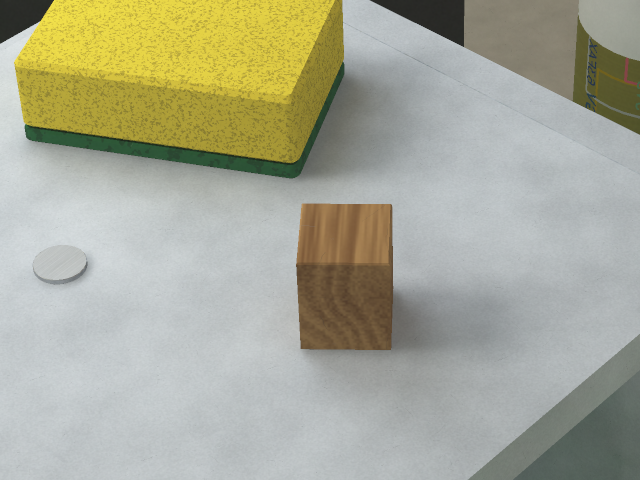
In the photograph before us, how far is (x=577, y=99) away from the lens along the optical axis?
1023 mm

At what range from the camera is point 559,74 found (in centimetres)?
282.4

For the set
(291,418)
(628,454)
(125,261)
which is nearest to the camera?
(291,418)

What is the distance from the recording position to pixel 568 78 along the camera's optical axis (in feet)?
9.24

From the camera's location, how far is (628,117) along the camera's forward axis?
99.4 centimetres

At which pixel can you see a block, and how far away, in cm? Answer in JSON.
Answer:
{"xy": [345, 276], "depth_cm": 62.2}

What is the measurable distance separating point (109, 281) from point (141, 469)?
8.7cm

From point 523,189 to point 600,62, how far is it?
0.30 m

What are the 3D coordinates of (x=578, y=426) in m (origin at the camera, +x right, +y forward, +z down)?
(0.103, 0.805, 0.074)

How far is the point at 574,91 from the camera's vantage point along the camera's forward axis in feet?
3.38

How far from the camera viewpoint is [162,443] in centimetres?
61.5

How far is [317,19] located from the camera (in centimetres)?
72.2

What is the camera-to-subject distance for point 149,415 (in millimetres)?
624

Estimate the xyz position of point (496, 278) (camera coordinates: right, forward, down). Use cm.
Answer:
(5.8, 66.7, 1.3)

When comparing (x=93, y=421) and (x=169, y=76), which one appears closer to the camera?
(x=93, y=421)

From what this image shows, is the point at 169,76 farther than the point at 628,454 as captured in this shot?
No

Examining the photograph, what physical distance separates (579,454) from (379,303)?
0.706ft

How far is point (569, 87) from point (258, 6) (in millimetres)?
2108
